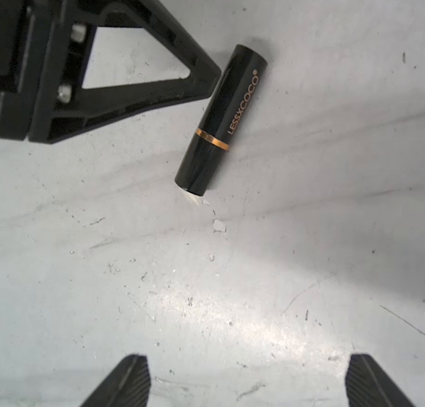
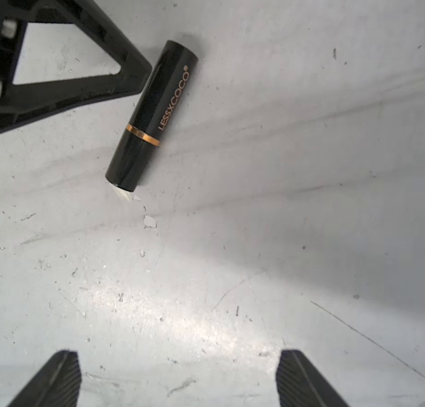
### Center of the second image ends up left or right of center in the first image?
right

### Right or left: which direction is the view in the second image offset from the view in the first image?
right

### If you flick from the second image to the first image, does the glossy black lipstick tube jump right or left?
right

